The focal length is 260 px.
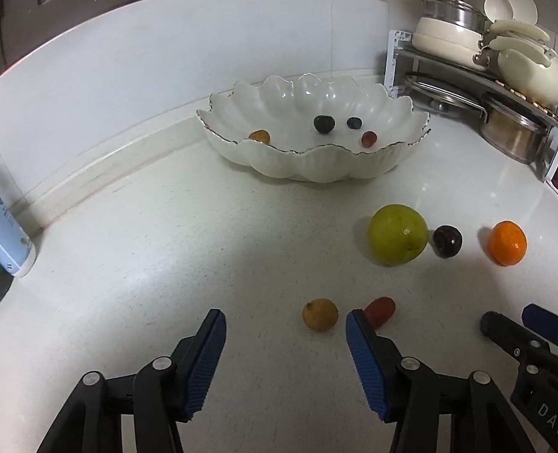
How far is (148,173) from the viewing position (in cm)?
32.8

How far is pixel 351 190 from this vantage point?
0.871 feet

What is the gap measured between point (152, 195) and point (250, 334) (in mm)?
217

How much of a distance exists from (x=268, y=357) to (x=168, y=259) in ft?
0.42

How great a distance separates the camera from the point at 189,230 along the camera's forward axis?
0.24 metres

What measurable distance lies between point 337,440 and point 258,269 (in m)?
0.14

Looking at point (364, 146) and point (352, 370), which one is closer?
point (352, 370)

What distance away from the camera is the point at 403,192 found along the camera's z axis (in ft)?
0.85

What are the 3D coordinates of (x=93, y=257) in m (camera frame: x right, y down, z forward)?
(-0.202, 0.029, 0.225)

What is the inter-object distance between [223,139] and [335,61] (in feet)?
1.20

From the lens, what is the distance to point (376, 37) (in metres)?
0.44

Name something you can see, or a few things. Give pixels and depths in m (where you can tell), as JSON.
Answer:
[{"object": "green apple", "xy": [398, 234], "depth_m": 0.170}, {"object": "small yellow fruit", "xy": [319, 314], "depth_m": 0.154}, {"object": "dark cherry", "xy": [447, 241], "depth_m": 0.186}, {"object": "red grape tomato", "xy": [380, 310], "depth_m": 0.156}, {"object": "pot rack", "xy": [493, 86]}, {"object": "white scalloped bowl", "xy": [322, 165], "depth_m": 0.212}]

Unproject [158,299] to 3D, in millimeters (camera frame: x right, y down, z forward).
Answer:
(-99, 57, 188)

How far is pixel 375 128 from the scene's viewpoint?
1.106ft

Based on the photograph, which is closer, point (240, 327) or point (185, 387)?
point (185, 387)

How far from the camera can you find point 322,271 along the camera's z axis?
19.7cm

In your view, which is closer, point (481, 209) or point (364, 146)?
point (481, 209)

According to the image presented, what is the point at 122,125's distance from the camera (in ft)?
0.99
